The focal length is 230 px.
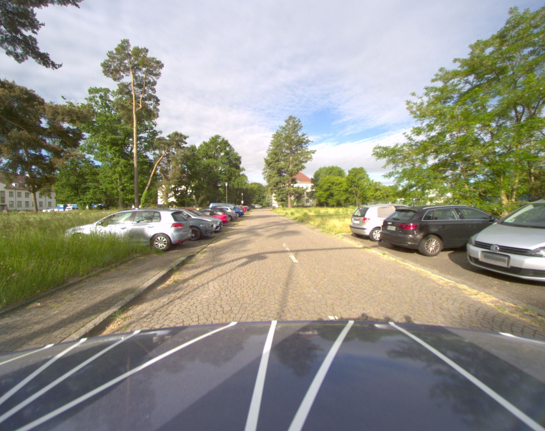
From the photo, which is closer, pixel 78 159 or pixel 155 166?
pixel 78 159

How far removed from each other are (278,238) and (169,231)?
5.09 meters

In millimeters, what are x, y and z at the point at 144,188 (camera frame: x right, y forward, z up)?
(-29691, 52973, 6416)

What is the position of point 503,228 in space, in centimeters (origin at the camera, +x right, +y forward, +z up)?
(512, 501, -29)

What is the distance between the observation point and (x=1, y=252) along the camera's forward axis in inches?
173

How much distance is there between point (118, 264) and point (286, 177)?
214 feet

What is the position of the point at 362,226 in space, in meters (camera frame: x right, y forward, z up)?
(3.67, 9.30, -0.45)

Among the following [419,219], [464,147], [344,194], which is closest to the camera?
[419,219]

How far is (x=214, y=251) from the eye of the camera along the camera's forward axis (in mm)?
8791

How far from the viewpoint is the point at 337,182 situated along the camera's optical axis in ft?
241

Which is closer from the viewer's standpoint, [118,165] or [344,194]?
[118,165]

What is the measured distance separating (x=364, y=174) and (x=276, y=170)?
87.0 feet

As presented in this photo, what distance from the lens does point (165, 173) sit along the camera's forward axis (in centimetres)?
5479

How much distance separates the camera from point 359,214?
1031 centimetres

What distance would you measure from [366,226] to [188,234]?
699 cm

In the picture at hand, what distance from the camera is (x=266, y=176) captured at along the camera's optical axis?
253 feet

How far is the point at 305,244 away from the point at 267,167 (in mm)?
66216

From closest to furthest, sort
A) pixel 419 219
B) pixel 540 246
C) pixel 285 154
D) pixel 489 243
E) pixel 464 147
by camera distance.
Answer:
1. pixel 540 246
2. pixel 489 243
3. pixel 419 219
4. pixel 464 147
5. pixel 285 154

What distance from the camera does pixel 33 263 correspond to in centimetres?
438

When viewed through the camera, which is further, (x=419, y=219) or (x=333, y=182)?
(x=333, y=182)

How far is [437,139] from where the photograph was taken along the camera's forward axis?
11.7 m

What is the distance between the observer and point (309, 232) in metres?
13.4

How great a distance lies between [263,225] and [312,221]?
397cm
